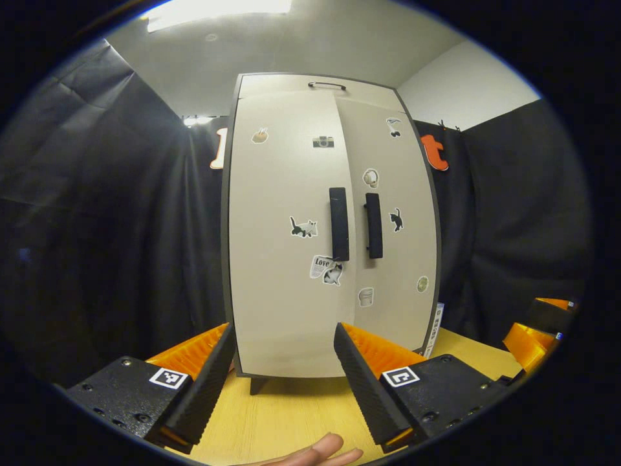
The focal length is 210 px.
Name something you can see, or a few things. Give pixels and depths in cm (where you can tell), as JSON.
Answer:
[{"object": "shoe cabinet", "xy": [329, 227], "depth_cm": 35.7}, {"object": "tabletop", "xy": [291, 421]}]

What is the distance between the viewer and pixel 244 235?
1.206 ft

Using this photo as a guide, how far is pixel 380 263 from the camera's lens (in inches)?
17.18

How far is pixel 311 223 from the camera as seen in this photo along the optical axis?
1.180ft

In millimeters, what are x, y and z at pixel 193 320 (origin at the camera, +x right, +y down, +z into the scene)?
(-585, 517, 848)

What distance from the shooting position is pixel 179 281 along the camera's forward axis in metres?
0.811

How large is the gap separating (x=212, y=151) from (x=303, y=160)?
0.865 meters

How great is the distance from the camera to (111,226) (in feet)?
1.331

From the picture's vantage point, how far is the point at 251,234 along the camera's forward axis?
1.203ft

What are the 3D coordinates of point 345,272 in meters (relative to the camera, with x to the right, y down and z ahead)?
(0.061, 0.076, 0.349)

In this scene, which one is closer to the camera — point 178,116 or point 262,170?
point 262,170

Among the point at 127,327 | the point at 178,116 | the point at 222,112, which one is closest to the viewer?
the point at 127,327

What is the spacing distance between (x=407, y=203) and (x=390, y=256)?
15.0cm

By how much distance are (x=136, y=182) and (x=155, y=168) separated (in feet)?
0.519

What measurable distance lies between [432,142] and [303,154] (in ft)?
3.896

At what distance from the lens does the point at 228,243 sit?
36.9cm

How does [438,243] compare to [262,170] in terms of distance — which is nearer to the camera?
[262,170]

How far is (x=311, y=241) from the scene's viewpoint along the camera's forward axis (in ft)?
1.173
